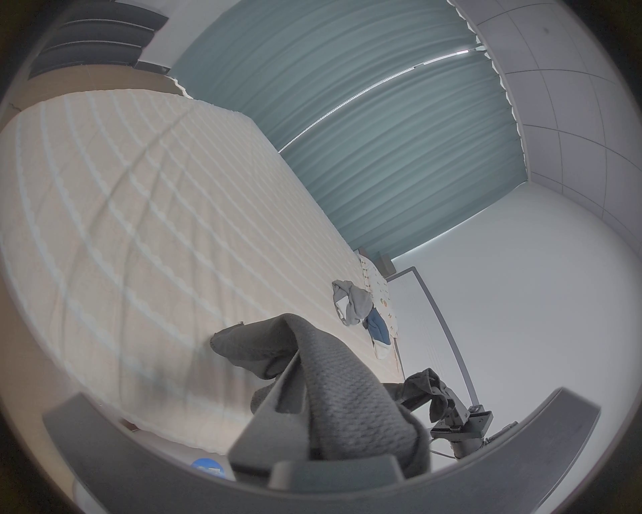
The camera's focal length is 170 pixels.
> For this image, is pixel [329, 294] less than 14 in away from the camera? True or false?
False
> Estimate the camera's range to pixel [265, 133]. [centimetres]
133.6 cm
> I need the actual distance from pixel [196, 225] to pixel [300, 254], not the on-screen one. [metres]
0.417 m
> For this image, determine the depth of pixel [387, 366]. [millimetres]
912 mm
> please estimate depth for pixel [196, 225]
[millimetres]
328 mm
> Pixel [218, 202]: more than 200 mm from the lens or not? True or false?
True
